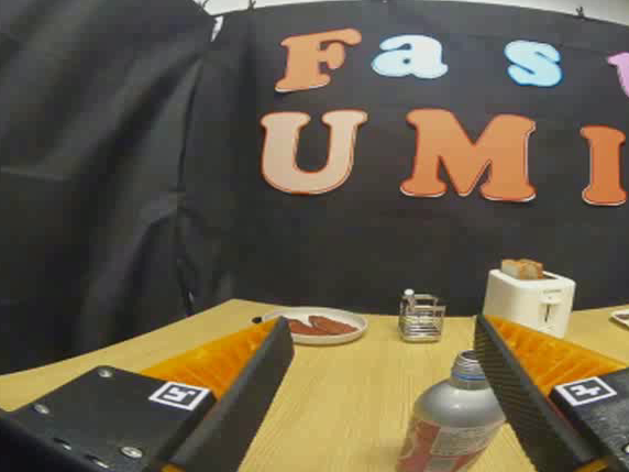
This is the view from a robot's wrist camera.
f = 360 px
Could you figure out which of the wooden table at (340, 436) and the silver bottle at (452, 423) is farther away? The wooden table, it's more distant.
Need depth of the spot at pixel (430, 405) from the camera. 22.3cm, roughly.
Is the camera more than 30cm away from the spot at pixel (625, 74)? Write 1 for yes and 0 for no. 1
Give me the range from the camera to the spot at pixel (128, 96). Depth: 78.9cm.
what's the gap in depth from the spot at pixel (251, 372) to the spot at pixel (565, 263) Around 62.3cm deeper.
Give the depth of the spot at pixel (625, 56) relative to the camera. 59.9cm or so.
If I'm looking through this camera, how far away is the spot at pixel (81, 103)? Roughly 67.5cm from the viewpoint.
